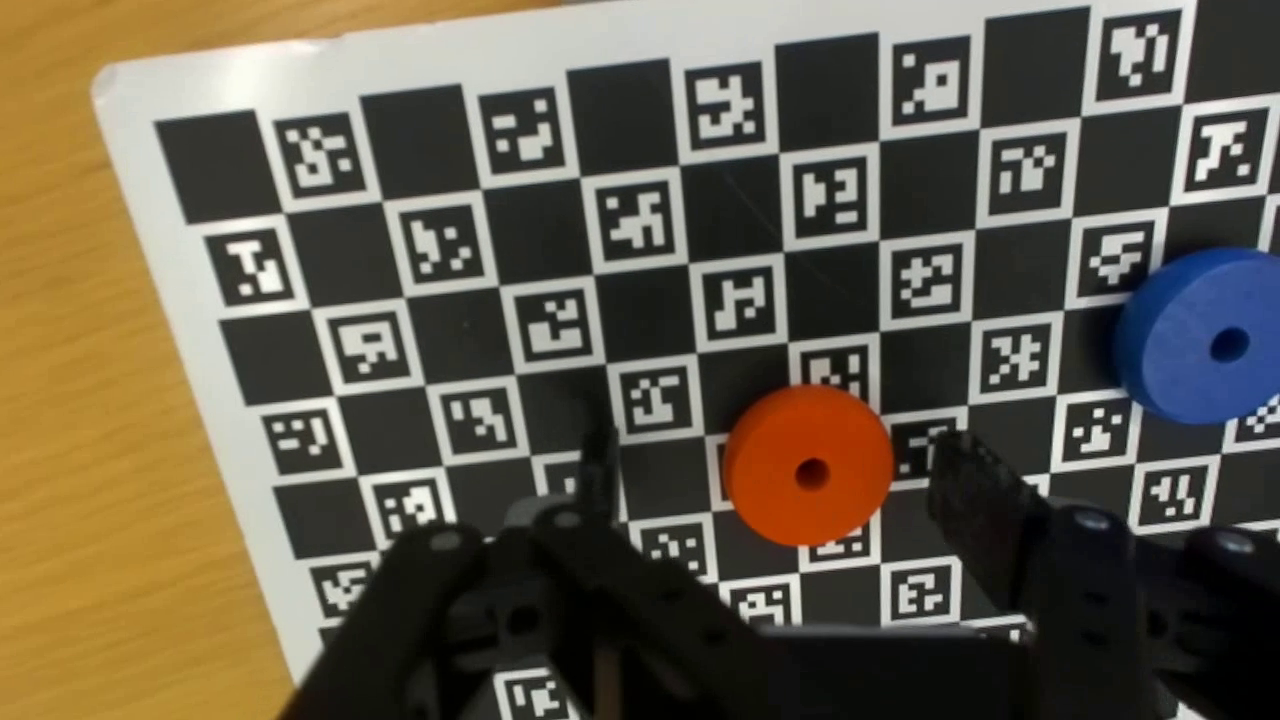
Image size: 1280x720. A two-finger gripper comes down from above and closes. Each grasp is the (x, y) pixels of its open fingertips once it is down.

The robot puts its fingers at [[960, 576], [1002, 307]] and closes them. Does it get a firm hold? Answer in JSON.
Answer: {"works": false, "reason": "misses"}

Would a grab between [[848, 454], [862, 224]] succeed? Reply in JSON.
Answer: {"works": false, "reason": "finger_hits_object"}

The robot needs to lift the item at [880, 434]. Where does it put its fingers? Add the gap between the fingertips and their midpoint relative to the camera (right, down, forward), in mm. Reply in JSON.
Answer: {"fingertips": [[687, 511], [925, 400]], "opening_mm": 59, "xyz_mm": [36, 21, 166]}

